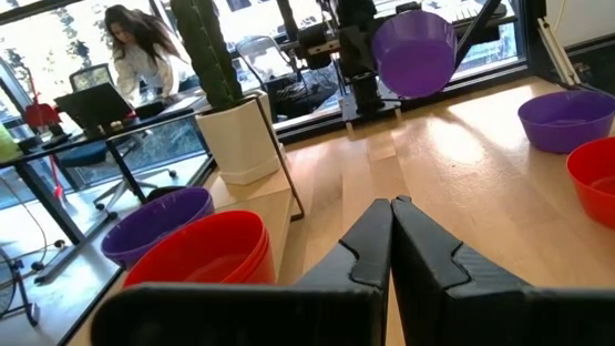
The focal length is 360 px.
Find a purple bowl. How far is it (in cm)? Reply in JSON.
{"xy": [414, 42], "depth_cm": 45.3}
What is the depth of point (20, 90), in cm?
295.9
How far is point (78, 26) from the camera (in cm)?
287.1
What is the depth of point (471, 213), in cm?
41.3
